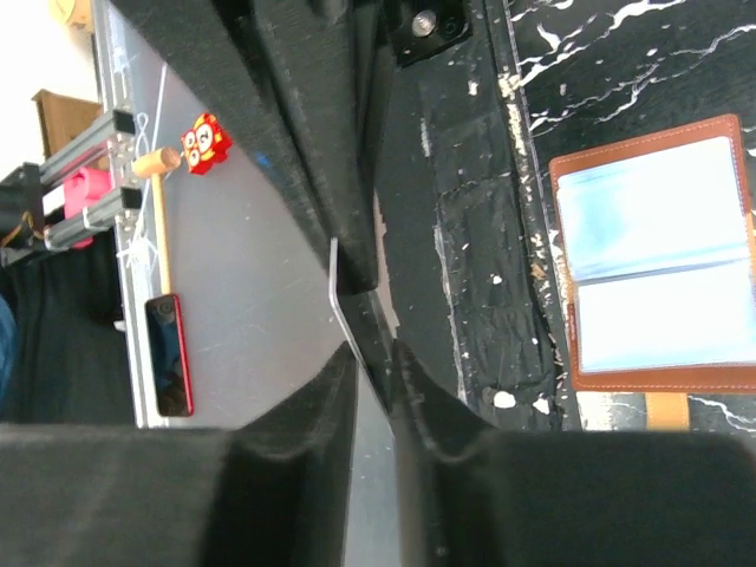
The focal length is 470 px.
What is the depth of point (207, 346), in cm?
56.0
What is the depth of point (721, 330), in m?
0.25
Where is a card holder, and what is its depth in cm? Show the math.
Location: (697, 262)
Edges: (645, 137), (672, 391)
Apparent span = sqrt((672 - 645)^2 + (391 - 137)^2) = 255 px
Physical span: about 15.5 cm
Distance = focal length * physical span / apparent span = 470 * 15.5 / 255 = 28.6 cm
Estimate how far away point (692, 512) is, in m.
0.03
